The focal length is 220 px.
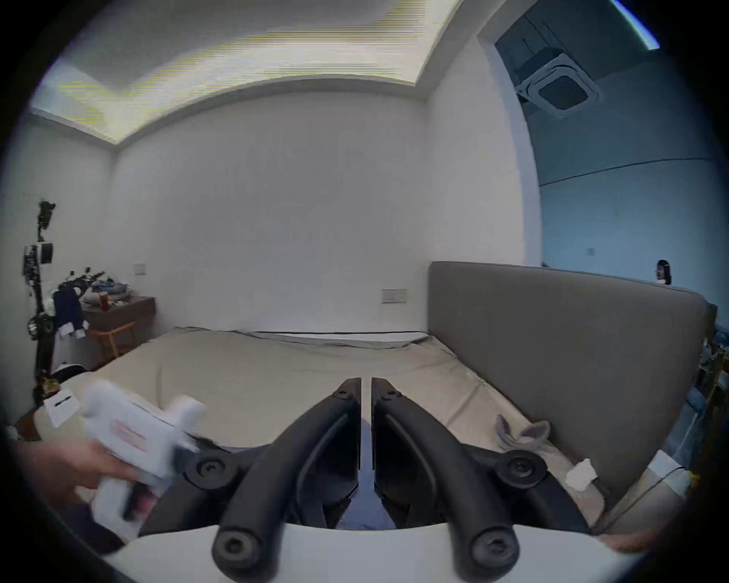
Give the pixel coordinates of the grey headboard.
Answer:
(552, 354)

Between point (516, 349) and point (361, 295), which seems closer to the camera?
point (516, 349)

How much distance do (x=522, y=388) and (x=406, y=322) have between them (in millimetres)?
990

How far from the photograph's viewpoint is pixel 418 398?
728 millimetres

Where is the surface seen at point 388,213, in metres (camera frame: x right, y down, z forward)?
(0.165, -0.528, 1.382)

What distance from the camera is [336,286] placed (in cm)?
142.3

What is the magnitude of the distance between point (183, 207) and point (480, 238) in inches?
79.59

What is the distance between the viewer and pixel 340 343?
1244 mm

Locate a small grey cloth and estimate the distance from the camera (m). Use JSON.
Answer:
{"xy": [521, 434], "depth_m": 0.437}

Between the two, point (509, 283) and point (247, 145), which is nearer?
point (509, 283)

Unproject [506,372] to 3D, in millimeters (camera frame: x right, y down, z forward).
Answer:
(532, 301, 659)

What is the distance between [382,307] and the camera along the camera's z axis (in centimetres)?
148.0

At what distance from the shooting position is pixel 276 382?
32.06 inches

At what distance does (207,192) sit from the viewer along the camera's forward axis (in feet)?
3.971

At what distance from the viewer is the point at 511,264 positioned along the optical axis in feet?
2.369

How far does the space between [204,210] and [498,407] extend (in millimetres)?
2037

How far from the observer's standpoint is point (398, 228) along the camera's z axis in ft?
4.606

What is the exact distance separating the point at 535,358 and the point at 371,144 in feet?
5.071

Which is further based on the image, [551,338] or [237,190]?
[237,190]
